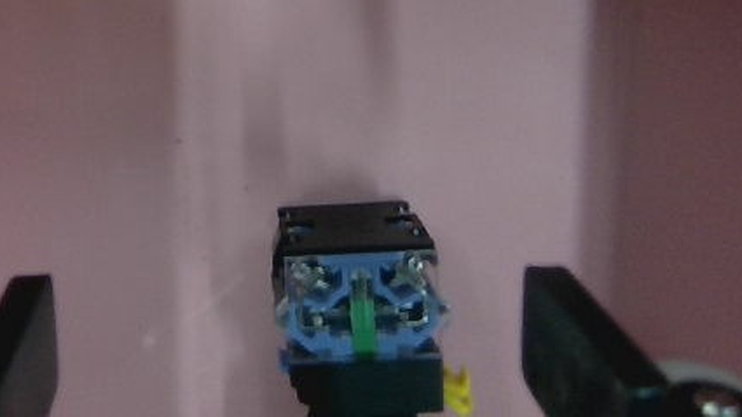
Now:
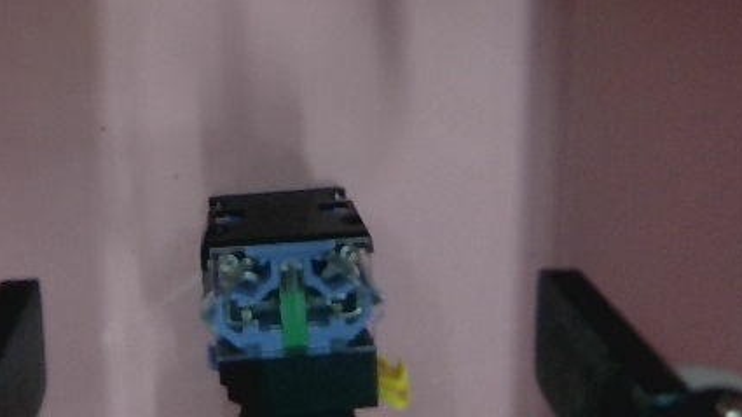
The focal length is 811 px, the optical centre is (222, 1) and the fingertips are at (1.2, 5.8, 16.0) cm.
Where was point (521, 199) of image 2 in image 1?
[580, 214]
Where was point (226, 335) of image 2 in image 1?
[298, 340]
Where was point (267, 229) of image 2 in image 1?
[338, 240]
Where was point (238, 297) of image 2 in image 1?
[310, 303]
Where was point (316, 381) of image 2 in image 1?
[383, 385]
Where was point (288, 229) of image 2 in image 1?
[357, 240]
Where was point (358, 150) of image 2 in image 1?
[422, 166]
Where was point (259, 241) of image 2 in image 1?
[330, 251]
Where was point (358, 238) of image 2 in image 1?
[424, 250]
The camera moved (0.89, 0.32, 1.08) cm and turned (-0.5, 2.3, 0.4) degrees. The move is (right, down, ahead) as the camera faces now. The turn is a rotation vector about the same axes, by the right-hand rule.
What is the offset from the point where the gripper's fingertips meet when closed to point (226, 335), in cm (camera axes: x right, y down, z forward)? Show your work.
Match in image 1: (298, 340)
Lens distortion: small
Without the rotation = (298, 340) rotated by (0.5, -2.3, -0.4) degrees = (267, 330)
Disparity in x = 267 - 226 = 41 px
Pixels from centre = 267 - 222 = 45 px
Depth = (focal length * move right - pixels from centre * move ahead) / disparity = (811 * 0.89 - 45 * 1.08) / 41 = (721.79 - 48.6) / 41 = 673.19 / 41 = 16.4 cm
Right of the camera = (x - centre x) * depth / focal length = (226 - 222) * 16.4 / 811 = 0.1 cm
Down from the camera = (y - centre y) * depth / focal length = (335 - 1) * 16.4 / 811 = 6.8 cm
From the fingertips = (right, down, depth) - fingertips = (0.1, 6.8, 16.4) - (1.2, 5.8, 16.0) = (-1.1, 1.0, 0.4) cm
Between the fingers? maybe
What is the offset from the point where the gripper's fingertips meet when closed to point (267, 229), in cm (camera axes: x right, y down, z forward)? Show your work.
Match in image 1: (338, 240)
Lens distortion: small
Without the rotation = (338, 240) rotated by (0.5, -2.3, -0.4) degrees = (306, 230)
Disparity in x = 306 - 267 = 39 px
Pixels from centre = 306 - 222 = 84 px
Depth = (focal length * move right - pixels from centre * move ahead) / disparity = (811 * 0.89 - 84 * 1.08) / 39 = (721.79 - 90.72) / 39 = 631.07 / 39 = 16.2 cm
Right of the camera = (x - centre x) * depth / focal length = (267 - 222) * 16.2 / 811 = 0.9 cm
Down from the camera = (y - centre y) * depth / focal length = (229 - 1) * 16.2 / 811 = 4.6 cm
From the fingertips = (right, down, depth) - fingertips = (0.9, 4.6, 16.2) - (1.2, 5.8, 16.0) = (-0.3, -1.2, 0.2) cm
Between the fingers? maybe
